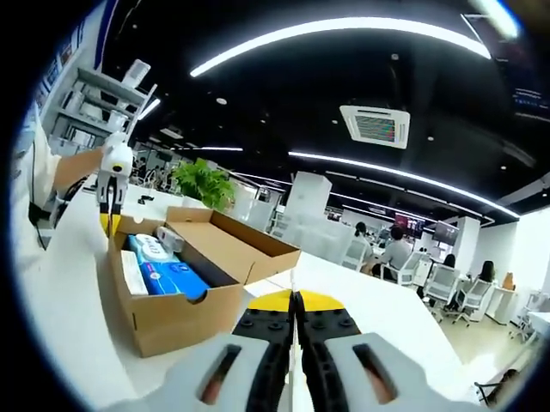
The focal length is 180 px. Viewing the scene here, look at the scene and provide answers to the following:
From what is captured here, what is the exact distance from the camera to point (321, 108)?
247.2 centimetres

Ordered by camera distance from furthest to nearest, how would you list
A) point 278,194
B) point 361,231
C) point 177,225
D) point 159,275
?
1. point 278,194
2. point 361,231
3. point 177,225
4. point 159,275

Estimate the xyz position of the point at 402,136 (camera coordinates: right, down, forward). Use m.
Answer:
(1.604, -1.041, 2.061)

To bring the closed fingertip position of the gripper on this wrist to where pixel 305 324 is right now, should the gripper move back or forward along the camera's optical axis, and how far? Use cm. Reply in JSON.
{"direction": "back", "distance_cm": 6.1}

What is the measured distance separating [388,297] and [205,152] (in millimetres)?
5733

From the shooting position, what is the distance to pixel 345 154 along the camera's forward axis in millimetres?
3663

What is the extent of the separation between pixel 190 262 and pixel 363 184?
4885 mm

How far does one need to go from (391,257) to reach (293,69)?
2887 millimetres

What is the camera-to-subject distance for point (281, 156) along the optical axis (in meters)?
4.73

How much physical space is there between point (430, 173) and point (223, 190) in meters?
3.83

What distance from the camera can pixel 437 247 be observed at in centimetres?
247.0

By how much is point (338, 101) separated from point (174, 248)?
2660 millimetres

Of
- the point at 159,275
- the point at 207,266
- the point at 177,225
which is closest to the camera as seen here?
the point at 159,275

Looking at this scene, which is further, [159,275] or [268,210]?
[268,210]

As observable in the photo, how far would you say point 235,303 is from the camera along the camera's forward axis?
0.22 metres

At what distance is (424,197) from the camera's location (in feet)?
13.27

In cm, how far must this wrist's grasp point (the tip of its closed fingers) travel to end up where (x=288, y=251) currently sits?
24.6

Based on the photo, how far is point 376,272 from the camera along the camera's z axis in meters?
2.35

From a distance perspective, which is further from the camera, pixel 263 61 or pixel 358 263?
pixel 358 263

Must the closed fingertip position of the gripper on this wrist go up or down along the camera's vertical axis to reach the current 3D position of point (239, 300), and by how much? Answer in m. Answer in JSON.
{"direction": "down", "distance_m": 0.074}

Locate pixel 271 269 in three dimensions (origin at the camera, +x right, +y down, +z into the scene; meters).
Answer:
(-0.030, 0.097, 0.276)

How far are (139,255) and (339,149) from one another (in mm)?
3803

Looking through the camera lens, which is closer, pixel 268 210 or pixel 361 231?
pixel 268 210

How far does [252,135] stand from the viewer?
13.378 ft

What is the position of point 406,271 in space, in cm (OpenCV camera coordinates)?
(163.1, 87.5, 203.2)

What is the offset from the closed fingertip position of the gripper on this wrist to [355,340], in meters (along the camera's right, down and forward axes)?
(0.013, -0.006, -0.076)

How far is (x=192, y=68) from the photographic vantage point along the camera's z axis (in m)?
1.81
